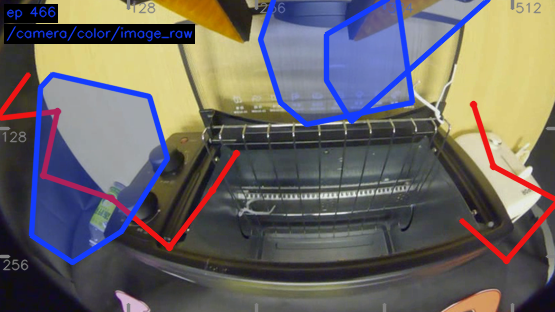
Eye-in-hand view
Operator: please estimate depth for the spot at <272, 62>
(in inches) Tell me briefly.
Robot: Estimated at 7.2 inches.
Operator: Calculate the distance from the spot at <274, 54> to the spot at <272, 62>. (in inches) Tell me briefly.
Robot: Close to 0.3 inches.
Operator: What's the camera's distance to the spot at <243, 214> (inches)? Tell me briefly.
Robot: About 10.9 inches.
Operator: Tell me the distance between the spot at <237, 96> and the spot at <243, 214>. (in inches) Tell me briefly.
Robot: Around 6.8 inches, point to point.
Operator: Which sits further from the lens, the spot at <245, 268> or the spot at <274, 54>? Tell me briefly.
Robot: Farther: the spot at <274, 54>
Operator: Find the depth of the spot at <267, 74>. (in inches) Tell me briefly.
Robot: The camera is 7.6 inches from the spot at <267, 74>.
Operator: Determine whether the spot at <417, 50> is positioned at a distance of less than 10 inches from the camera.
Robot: yes
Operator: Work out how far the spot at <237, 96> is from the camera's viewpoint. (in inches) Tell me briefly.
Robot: 8.5 inches from the camera.
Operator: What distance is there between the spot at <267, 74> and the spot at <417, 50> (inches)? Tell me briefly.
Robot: Around 6.2 inches.
